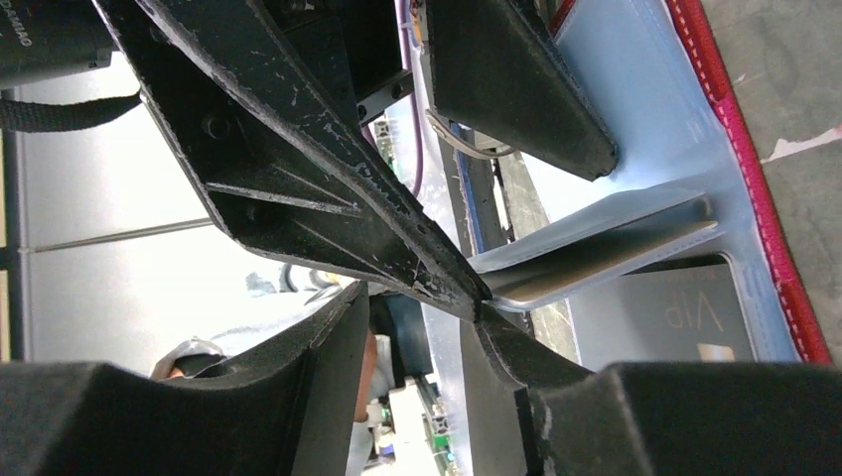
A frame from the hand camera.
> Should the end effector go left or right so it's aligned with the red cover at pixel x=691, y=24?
right
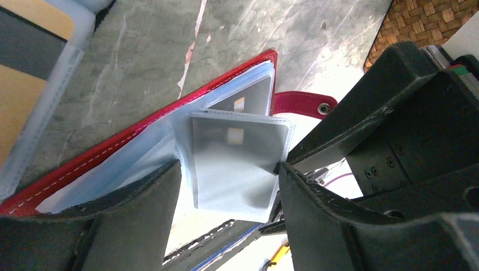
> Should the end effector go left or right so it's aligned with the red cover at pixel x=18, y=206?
left
